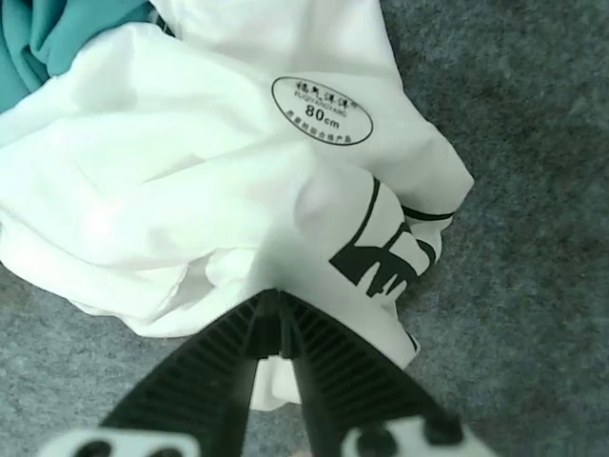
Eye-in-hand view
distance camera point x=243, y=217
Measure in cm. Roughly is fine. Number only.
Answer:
12
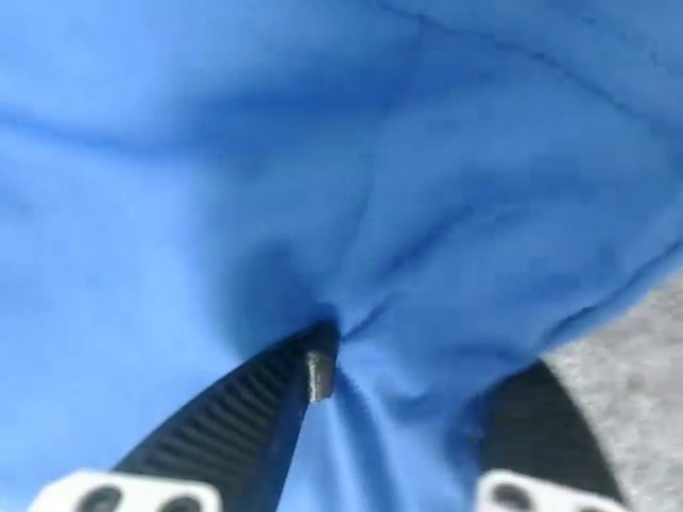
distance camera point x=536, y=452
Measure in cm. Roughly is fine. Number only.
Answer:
9
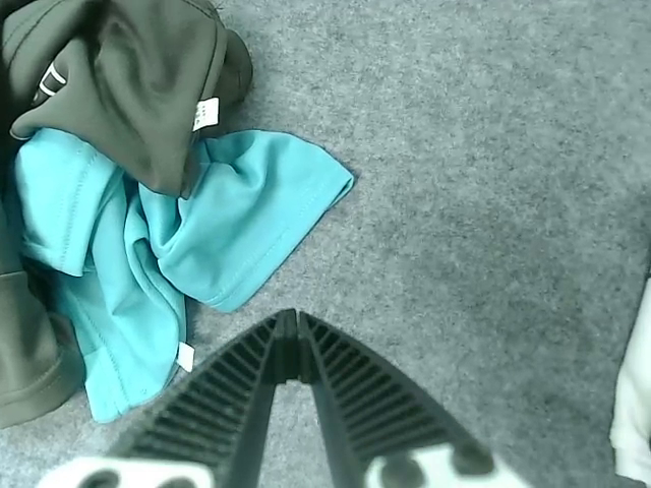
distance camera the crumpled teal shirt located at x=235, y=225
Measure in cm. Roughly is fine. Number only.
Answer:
25
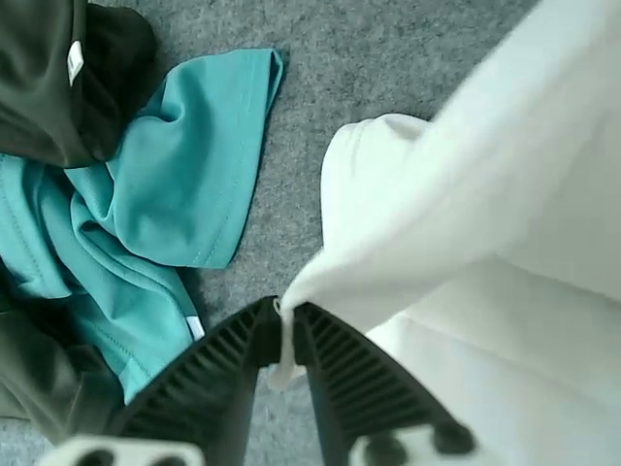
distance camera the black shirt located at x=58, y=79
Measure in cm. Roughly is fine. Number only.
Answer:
18
